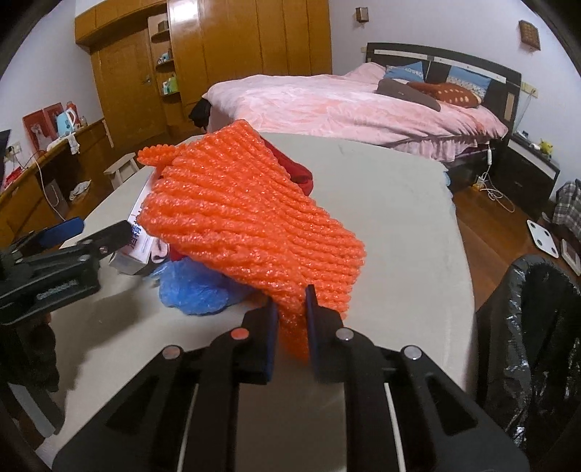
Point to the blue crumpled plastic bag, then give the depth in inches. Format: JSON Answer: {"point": [196, 283], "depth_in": 5.5}
